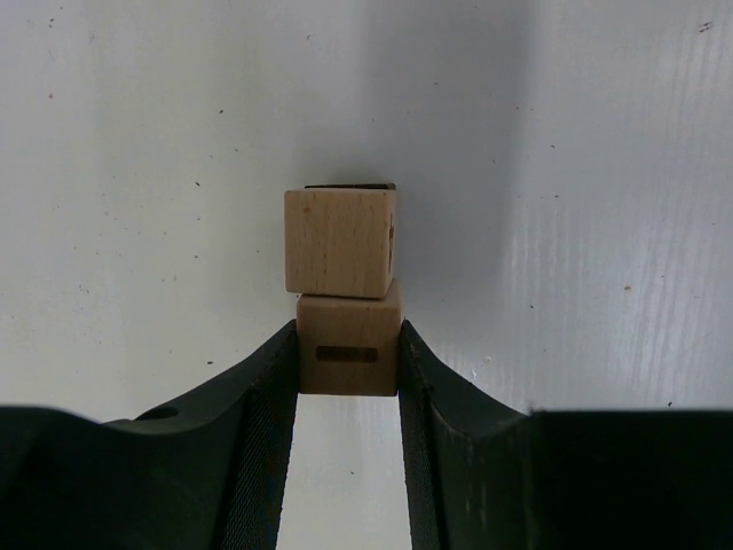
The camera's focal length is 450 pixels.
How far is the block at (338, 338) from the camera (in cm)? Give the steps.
True size ≈ 2.9 cm
Edge pixels: (298, 338), (396, 338)
Size in pixels = 396 − 298 = 98 px
Depth = focal length × true size ÷ size in pixels = 450 × 2.9 ÷ 98 = 13.3 cm
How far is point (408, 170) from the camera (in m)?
0.177
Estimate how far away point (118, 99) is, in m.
0.188
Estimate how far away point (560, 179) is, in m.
0.170
